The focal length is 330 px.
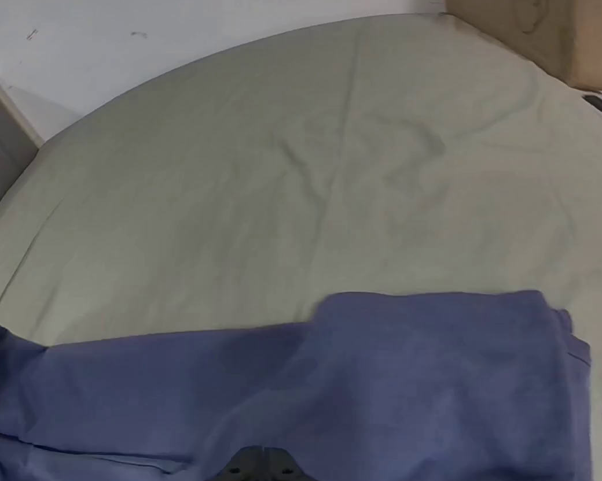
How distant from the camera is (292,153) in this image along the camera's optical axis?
36.9 centimetres

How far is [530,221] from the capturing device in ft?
0.788

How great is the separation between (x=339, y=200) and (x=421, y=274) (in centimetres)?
10.4

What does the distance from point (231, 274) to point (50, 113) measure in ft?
4.079

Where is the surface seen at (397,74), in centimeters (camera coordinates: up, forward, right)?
(26.6, 47.7, 15.4)

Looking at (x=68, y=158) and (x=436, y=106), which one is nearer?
(x=436, y=106)

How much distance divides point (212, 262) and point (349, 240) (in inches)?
4.68

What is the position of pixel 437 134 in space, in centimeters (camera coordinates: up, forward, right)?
(12.1, 34.1, 15.0)

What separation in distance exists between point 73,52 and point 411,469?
1318 millimetres

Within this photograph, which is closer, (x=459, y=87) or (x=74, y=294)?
(x=74, y=294)

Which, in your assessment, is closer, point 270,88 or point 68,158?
point 270,88

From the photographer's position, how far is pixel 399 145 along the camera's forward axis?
1.110ft

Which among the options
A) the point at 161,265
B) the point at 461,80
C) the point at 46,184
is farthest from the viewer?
the point at 46,184

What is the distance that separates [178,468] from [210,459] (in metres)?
0.023

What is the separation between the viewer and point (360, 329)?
18.7cm

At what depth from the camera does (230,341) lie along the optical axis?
0.691 feet

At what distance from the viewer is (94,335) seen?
0.259 meters

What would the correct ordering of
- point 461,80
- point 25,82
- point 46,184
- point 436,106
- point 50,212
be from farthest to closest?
point 25,82 > point 46,184 > point 50,212 > point 461,80 > point 436,106

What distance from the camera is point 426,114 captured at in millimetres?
375

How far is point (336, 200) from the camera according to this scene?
0.298 meters

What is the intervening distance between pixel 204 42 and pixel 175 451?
107.6 centimetres

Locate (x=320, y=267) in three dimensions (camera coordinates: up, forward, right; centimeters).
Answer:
(-2.1, 25.0, 1.5)

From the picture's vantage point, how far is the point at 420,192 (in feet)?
0.930
